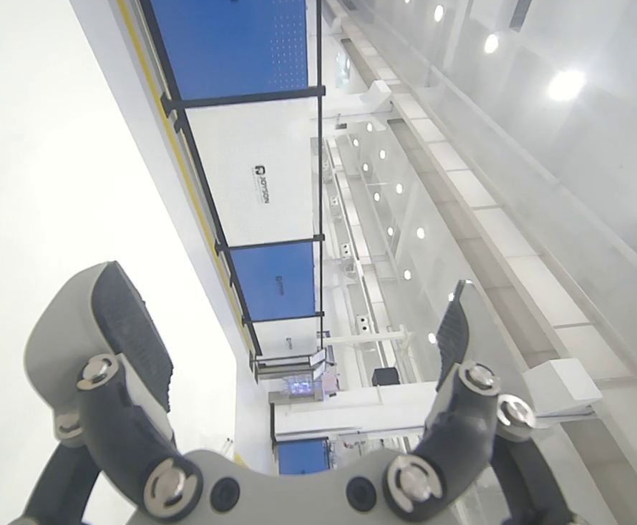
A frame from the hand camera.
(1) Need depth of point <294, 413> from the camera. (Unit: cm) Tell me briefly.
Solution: The z-distance from the camera to point <294, 413> is 419.9cm.
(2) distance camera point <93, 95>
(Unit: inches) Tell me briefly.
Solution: Looking through the camera, point <93, 95> is about 13.8in away.
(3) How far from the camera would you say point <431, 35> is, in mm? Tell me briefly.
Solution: Along the camera's viewing axis, point <431, 35> is 5472mm out.
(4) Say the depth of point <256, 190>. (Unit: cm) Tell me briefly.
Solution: The depth of point <256, 190> is 254.5cm.
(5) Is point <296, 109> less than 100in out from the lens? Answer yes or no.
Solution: yes
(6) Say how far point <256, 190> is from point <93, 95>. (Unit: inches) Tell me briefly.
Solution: Straight-line distance, point <256, 190> to point <93, 95>: 88.1in.
